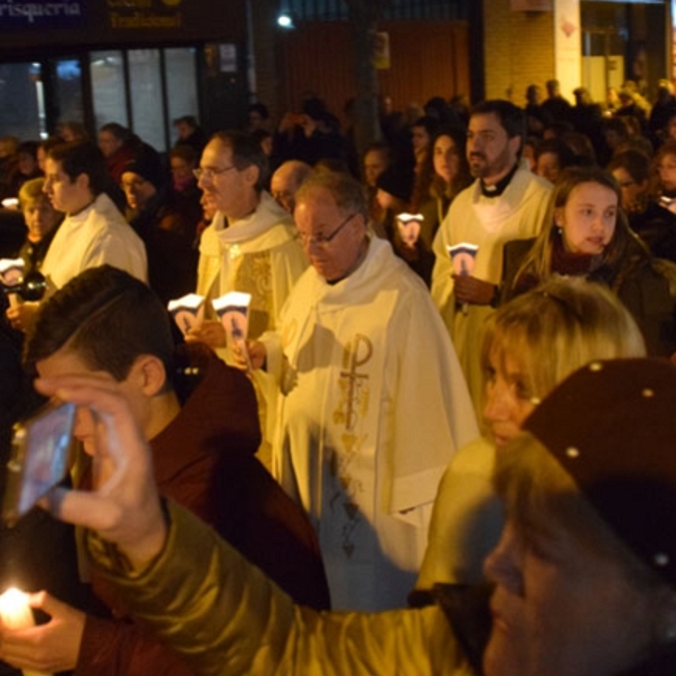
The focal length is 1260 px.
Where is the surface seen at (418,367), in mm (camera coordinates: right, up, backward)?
(295, -108, -4591)

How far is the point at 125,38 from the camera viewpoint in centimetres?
1753

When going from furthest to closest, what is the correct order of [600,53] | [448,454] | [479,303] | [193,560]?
[600,53] → [479,303] → [448,454] → [193,560]

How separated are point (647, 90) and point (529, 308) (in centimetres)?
2805

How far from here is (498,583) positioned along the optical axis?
1.68 meters

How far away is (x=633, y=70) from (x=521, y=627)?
28734mm

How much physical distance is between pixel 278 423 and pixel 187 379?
2043 millimetres

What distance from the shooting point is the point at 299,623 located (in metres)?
2.17

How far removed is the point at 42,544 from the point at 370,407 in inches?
75.8

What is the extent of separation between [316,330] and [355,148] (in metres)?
12.3

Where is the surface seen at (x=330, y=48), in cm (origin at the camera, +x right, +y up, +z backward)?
(-13, 483, -2092)

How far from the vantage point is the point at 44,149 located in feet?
29.4

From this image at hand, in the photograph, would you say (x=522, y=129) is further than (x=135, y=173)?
No

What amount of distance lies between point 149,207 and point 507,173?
131 inches

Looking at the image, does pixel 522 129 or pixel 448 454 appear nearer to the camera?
pixel 448 454

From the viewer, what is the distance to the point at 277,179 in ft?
25.4

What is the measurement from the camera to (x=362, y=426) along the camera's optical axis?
15.2 feet

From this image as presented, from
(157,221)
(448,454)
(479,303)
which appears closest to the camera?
(448,454)

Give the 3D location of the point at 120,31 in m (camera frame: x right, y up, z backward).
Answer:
(-3.01, 4.23, -17.39)

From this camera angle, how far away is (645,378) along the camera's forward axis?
160cm

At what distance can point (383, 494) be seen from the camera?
14.9 feet

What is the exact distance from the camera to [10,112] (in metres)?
17.5

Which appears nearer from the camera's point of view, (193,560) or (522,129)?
(193,560)
